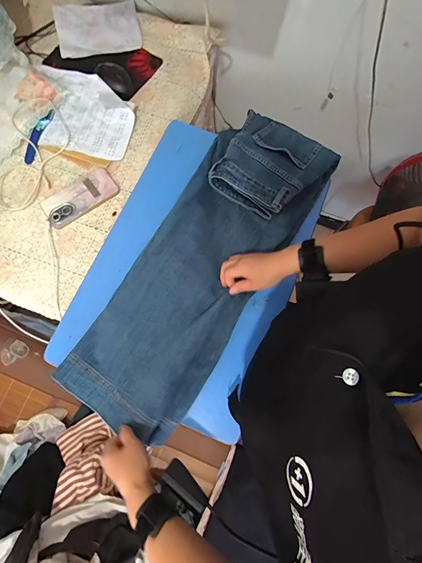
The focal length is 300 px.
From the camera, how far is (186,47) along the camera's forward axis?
793 mm

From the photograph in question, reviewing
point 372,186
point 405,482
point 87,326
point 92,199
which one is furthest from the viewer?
point 372,186

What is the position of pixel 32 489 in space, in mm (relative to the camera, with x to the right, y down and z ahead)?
(-415, 485, 697)

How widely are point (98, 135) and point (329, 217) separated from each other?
3.514 ft

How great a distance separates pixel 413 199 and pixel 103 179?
67.5 cm

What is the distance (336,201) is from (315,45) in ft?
2.07

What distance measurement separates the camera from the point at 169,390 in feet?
1.67

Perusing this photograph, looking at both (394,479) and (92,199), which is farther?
(92,199)

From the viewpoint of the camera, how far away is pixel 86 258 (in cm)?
64.0

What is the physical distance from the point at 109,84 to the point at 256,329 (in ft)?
2.23

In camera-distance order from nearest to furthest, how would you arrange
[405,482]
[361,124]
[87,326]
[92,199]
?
[405,482] < [87,326] < [92,199] < [361,124]

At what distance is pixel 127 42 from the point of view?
782mm

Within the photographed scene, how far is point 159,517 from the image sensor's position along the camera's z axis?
366 mm

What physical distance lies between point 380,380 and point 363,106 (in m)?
0.93

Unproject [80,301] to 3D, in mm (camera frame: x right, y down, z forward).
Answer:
(-268, 41, 612)

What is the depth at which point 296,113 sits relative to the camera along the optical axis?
0.95 meters

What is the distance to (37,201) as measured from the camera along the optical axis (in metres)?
0.67

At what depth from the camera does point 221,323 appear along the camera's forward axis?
571mm

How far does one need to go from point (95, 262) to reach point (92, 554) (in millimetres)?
585

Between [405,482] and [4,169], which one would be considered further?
[4,169]

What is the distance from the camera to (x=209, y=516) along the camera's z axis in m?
0.75

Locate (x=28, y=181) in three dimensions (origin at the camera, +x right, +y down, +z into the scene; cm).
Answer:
(-42.0, -23.0, 68.7)

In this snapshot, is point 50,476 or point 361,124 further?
point 361,124
